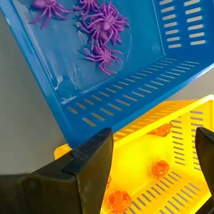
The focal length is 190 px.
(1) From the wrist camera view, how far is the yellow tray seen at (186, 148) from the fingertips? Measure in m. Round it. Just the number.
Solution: 0.12
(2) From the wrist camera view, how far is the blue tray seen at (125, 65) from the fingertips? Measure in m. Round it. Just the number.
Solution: 0.09
